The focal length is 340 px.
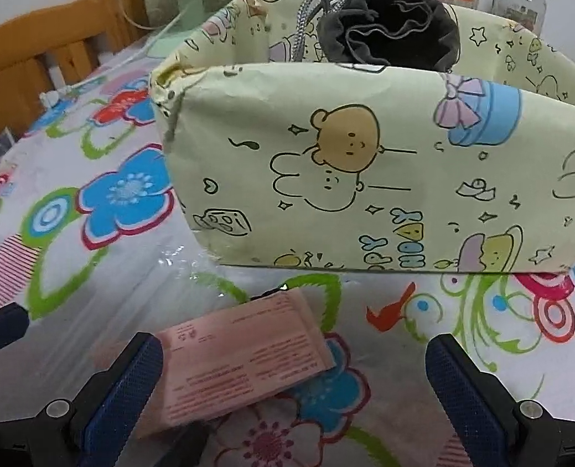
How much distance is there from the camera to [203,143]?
3.93 inches

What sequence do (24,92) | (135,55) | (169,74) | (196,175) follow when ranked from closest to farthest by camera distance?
(169,74) → (196,175) → (135,55) → (24,92)

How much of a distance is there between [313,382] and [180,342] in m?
0.054

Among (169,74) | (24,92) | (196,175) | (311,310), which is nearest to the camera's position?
(169,74)

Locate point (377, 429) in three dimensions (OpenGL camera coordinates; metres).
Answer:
(0.034, -0.074, -0.111)

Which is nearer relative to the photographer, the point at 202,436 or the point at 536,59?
the point at 202,436

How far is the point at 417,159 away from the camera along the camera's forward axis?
0.099m

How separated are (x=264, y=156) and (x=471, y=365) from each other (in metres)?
0.091

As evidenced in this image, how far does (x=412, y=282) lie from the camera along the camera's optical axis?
0.506 feet

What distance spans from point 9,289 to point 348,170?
8.29 inches

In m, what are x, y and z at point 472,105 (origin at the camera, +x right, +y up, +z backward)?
(0.052, 0.037, -0.082)

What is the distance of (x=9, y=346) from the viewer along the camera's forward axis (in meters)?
0.136

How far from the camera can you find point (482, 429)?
6.5cm

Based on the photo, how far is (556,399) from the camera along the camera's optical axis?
105 mm

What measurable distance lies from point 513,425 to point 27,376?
0.201 metres

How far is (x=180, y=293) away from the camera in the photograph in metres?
0.157

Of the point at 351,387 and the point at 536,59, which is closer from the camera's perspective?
the point at 351,387

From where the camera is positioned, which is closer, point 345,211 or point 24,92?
point 345,211

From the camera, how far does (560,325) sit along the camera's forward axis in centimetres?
12.9

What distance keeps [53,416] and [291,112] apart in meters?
0.103

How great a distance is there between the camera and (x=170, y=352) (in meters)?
0.118

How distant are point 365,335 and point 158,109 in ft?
0.384

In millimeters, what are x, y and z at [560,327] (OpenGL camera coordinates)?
(139, -47, -128)
